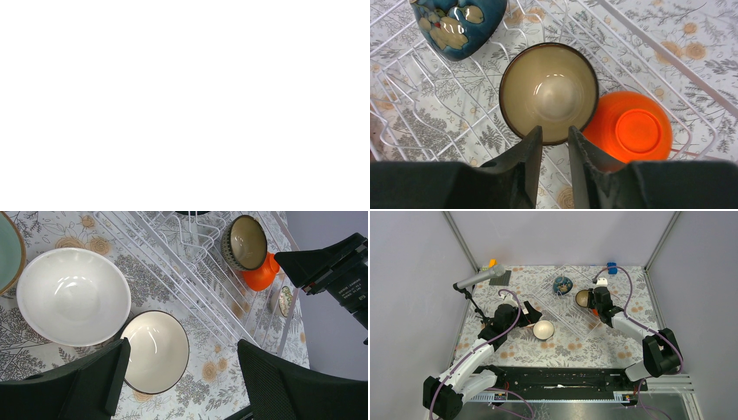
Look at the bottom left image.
camera proximity the cream bowl located at (x=157, y=351) vs the small patterned bowl located at (x=284, y=300) - the cream bowl
range to the white bowl located at (x=74, y=296) - 25cm
the point at (x=56, y=319) vs the upturned orange bowl located at (x=260, y=276) nearer - the point at (x=56, y=319)
the point at (x=235, y=262) depth estimate - 37cm
distance camera to the point at (x=309, y=371) - 8cm
the point at (x=184, y=261) z distance from camera - 39cm
